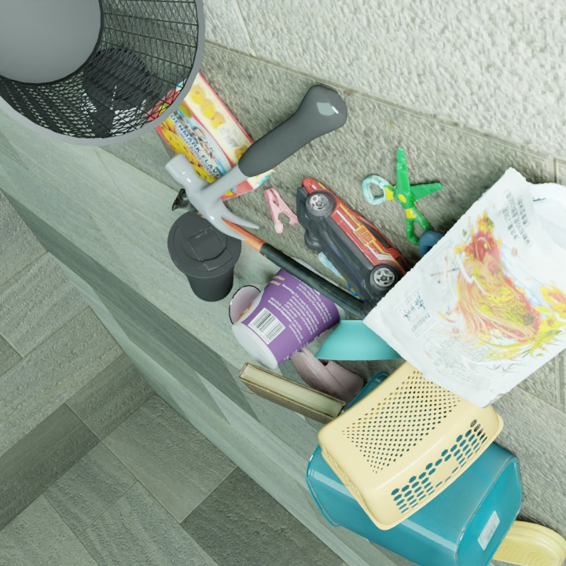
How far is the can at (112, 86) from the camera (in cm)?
94.9
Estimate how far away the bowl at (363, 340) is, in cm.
90.7
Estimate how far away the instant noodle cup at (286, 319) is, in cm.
99.7
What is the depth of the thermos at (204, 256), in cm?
113.4
